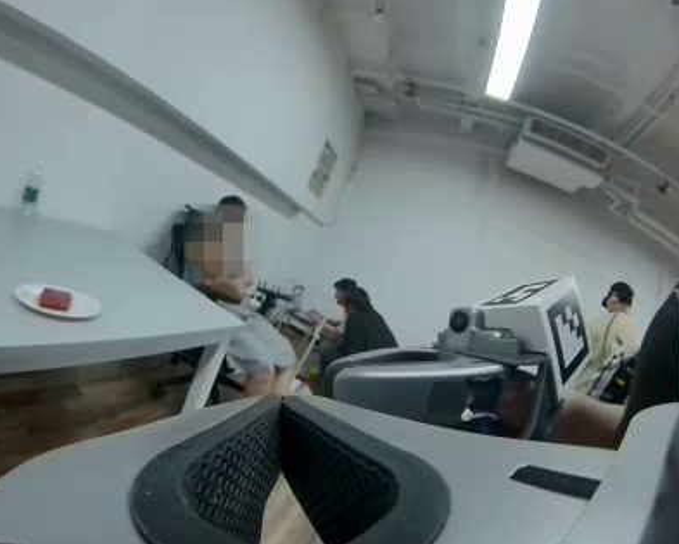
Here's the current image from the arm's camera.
> For this image, determine the depth of the point at (239, 54).
119.7 centimeters
> the depth at the point at (441, 99)?
254.8 centimeters
> So how far away from us is the plate @ (82, 308) in this picture?
35.7 centimeters
> how far behind the point at (197, 50), depth-wise, is the point at (455, 147)?
210.3 centimeters
> How far away from the viewer does the point at (398, 196) sit?
317.6 centimeters
